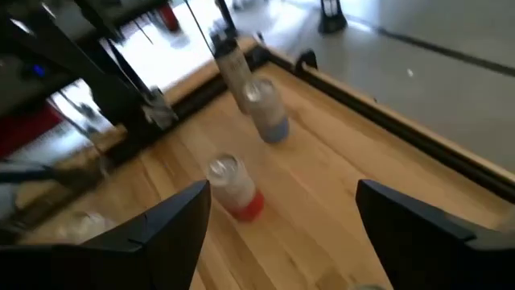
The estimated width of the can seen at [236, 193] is 5.8 cm.
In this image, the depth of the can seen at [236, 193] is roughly 37.2 cm.
